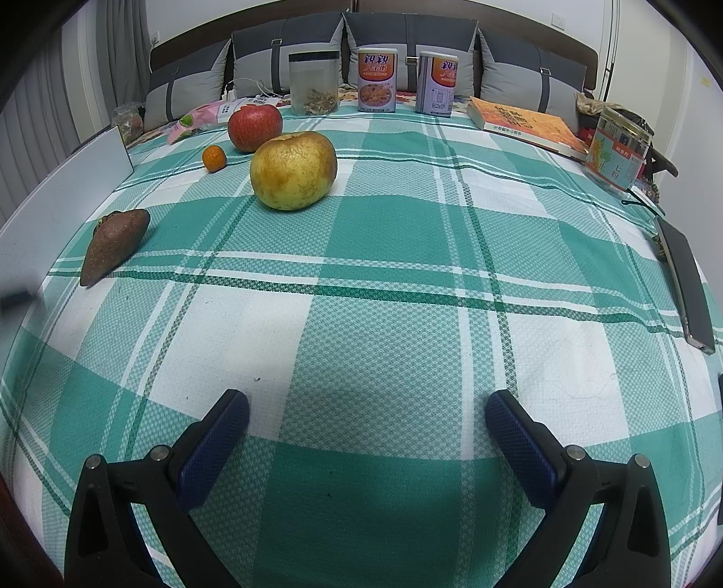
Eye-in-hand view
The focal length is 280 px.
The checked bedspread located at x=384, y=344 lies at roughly 12.6 cm from the camera.
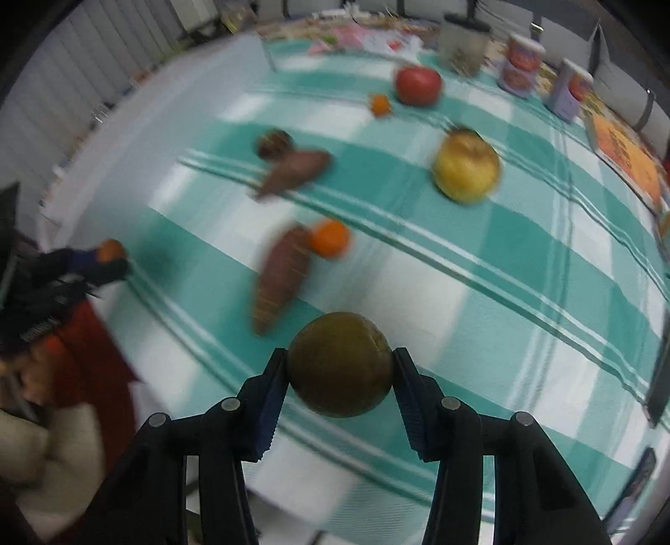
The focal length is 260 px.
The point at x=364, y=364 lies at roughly 9.6 cm from the camera.
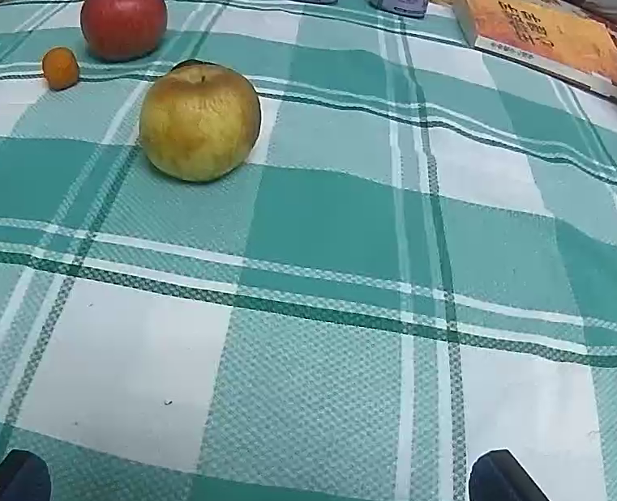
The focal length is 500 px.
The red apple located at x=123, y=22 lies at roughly 32.4 cm from the camera.
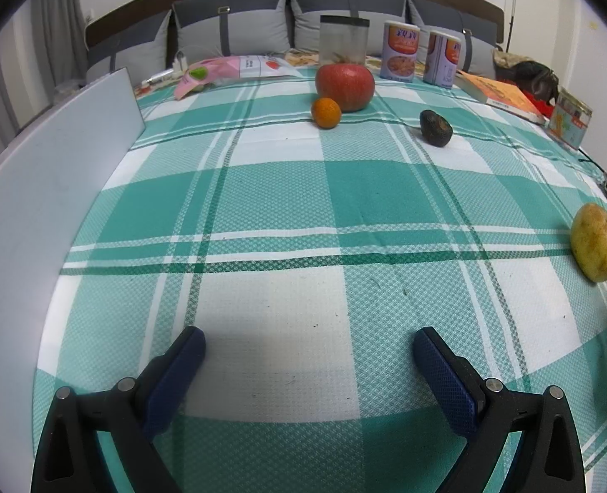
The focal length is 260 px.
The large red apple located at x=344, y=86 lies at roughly 23.3 cm from the camera.
